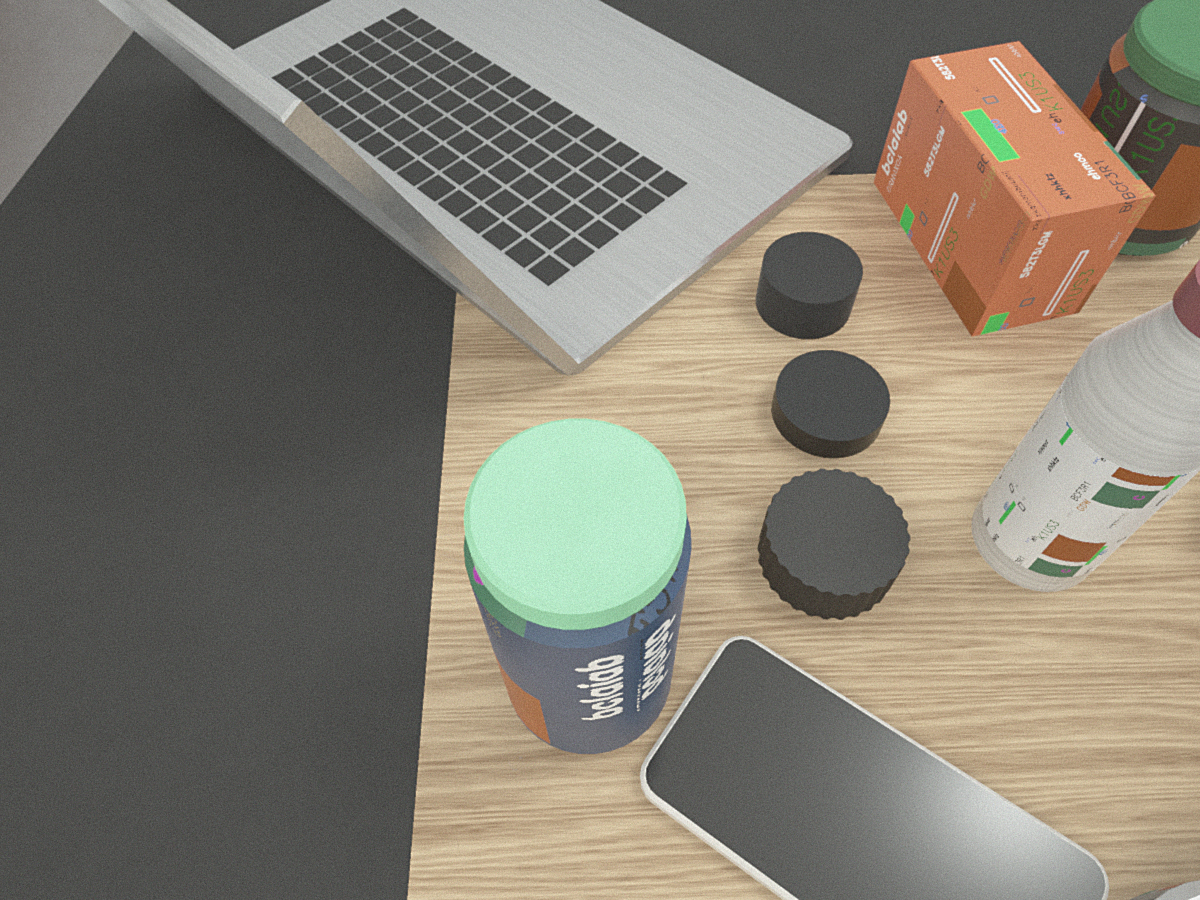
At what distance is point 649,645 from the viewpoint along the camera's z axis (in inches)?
10.35

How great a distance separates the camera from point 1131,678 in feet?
1.181

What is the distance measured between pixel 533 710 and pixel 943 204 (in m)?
0.332

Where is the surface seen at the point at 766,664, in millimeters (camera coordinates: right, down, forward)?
(68, 87, 357)

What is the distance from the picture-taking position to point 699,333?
464 millimetres

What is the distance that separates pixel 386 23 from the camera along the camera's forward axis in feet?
1.974

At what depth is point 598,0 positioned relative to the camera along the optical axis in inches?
24.17

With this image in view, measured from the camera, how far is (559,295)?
46.4 centimetres

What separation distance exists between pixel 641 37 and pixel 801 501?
370mm

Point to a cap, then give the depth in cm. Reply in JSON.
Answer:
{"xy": [830, 403], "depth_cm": 41.8}

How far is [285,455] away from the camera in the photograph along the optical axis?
427mm

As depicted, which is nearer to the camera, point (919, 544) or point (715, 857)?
point (715, 857)

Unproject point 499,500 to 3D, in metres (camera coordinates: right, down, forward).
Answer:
(-0.028, 0.014, 0.247)

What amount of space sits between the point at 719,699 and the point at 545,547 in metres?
0.147

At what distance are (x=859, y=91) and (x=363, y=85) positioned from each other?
1.055 ft

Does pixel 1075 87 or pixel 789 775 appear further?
pixel 1075 87

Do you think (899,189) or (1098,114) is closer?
(1098,114)

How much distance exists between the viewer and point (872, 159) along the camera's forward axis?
0.537 m
